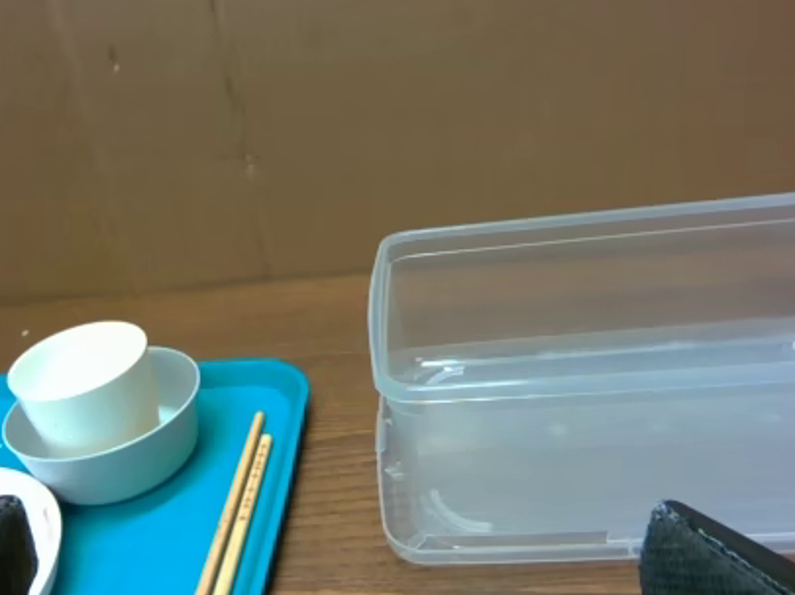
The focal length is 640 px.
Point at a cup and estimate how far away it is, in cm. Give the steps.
Position in the image: (79, 378)
Edge pixels: (25, 409), (151, 367)
Apparent span = sqrt((151 - 25)**2 + (409 - 367)**2) = 133 px
Real span ~ 7.1 cm
Depth = focal length * real span / apparent span = 640 * 7.1 / 133 = 34.2 cm
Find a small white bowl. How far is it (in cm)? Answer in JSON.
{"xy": [110, 476], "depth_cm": 36.2}
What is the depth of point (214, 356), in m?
0.537
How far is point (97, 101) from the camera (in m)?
0.597
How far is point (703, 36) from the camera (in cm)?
52.1
